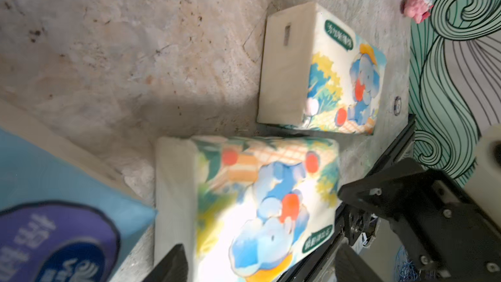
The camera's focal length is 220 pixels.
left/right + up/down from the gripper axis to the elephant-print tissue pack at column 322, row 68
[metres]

0.046 metres to the right, then 0.051 metres up

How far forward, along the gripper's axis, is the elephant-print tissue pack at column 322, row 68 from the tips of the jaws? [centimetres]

10.1 centimetres

